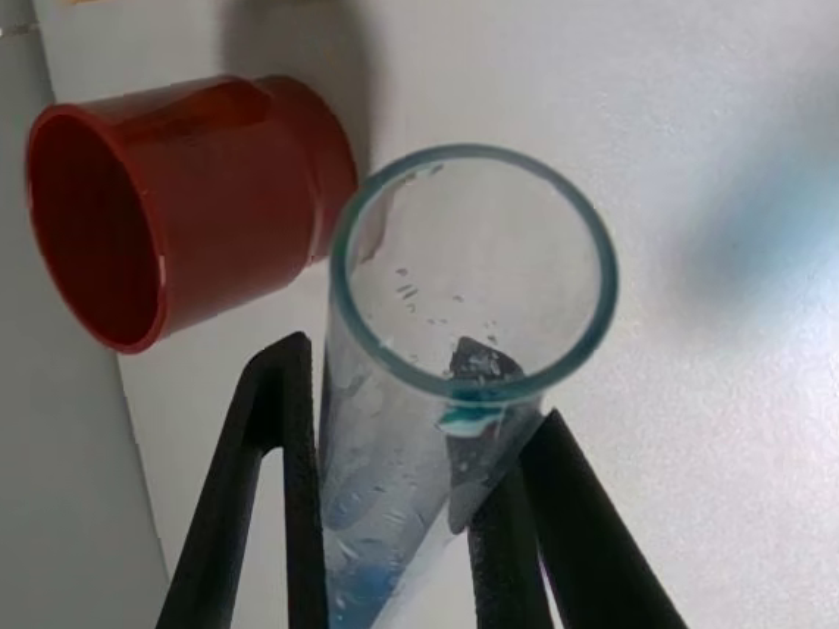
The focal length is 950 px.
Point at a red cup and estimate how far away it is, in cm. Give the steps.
Position in the image: (190, 178)
Endpoints: (174, 86), (214, 315)
Apparent span = √((214 − 174)² + (315 − 86)²) = 232 px
Actual span ≈ 7.4 cm
Depth = focal length × actual span / apparent span = 950 × 7.4 / 232 = 30.3 cm
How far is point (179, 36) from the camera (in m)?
0.38
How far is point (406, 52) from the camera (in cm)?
29.9
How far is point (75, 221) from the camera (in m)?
0.34
